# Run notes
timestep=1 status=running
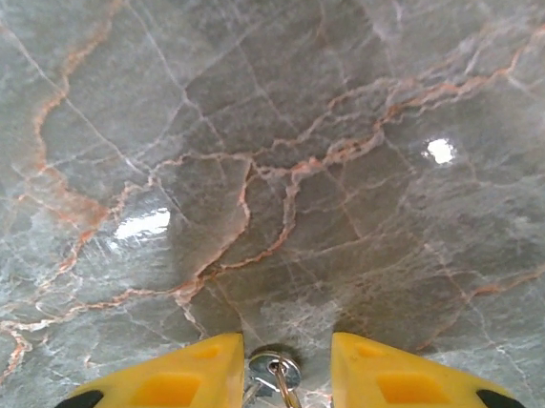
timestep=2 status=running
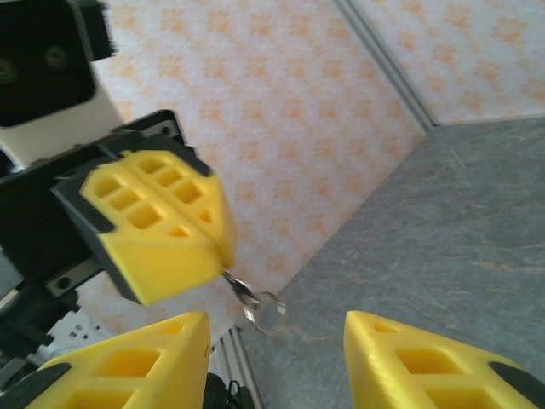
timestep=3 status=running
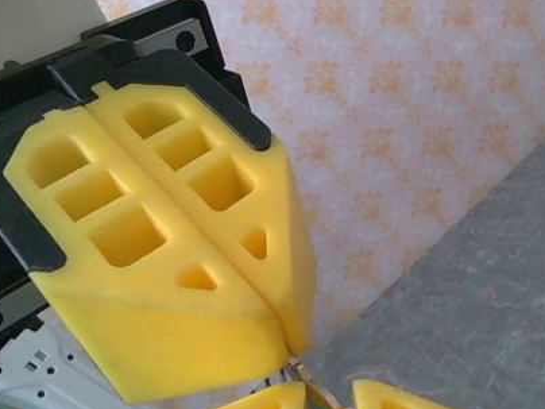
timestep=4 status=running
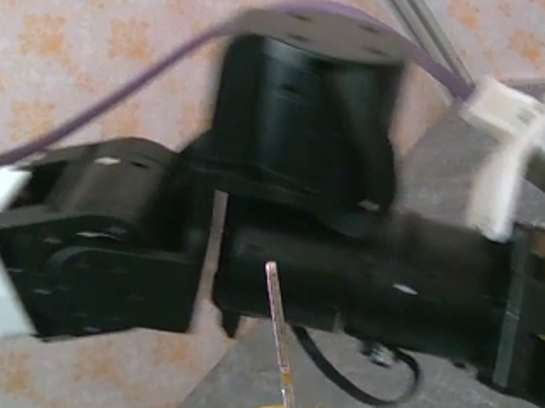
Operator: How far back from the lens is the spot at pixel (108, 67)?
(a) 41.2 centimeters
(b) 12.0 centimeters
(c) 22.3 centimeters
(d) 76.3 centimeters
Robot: (d) 76.3 centimeters
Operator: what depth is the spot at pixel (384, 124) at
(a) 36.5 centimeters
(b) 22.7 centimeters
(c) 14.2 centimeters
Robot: (b) 22.7 centimeters
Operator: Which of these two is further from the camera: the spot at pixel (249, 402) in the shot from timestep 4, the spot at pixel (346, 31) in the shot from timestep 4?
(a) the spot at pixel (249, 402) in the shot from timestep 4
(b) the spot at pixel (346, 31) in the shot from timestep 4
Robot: (a) the spot at pixel (249, 402) in the shot from timestep 4
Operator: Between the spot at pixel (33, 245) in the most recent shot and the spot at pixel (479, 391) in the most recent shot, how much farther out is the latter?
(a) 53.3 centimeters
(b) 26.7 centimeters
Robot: (b) 26.7 centimeters
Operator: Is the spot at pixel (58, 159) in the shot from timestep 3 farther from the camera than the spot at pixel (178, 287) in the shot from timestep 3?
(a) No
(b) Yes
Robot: (b) Yes
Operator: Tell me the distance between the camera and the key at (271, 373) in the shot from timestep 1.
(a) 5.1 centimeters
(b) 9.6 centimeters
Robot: (b) 9.6 centimeters
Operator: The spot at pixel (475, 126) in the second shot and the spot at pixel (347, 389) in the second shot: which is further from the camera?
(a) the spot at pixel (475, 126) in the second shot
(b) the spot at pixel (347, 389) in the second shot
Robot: (a) the spot at pixel (475, 126) in the second shot
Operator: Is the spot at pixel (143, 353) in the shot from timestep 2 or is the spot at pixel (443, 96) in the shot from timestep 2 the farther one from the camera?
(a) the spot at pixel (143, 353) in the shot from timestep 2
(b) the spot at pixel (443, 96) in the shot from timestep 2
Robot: (b) the spot at pixel (443, 96) in the shot from timestep 2
